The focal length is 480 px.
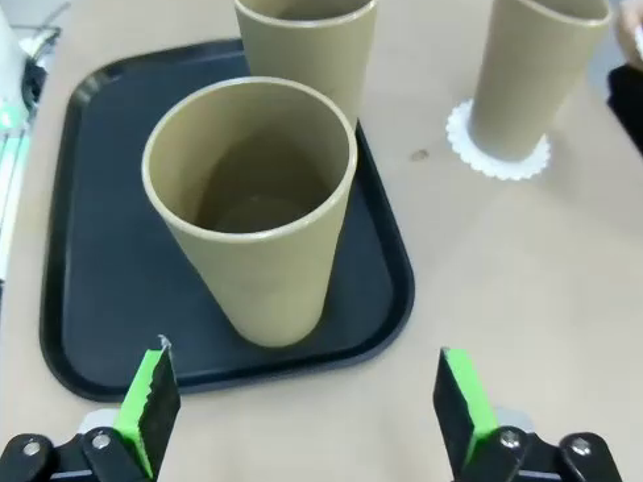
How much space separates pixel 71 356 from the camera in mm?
296

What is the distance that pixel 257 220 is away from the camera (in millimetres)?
294

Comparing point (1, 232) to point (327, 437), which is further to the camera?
point (1, 232)

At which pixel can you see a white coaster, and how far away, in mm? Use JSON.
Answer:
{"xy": [501, 169], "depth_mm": 384}

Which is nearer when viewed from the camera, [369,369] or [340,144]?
[340,144]

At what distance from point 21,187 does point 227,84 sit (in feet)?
0.930

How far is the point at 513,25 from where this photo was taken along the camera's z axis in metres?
0.274

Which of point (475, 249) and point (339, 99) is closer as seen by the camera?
point (339, 99)

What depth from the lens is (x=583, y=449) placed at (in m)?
0.085

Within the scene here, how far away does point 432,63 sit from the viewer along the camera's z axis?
0.452 meters

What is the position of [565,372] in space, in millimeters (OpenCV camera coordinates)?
(173, 93, 298)

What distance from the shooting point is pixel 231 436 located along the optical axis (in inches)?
10.90

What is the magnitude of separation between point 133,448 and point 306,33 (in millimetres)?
208

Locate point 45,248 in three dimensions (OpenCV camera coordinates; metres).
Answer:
(-0.212, 0.007, 0.323)

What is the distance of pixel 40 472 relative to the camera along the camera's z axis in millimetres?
80

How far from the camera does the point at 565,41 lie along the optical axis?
257 millimetres

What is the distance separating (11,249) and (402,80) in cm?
38.7

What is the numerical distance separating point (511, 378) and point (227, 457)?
193mm
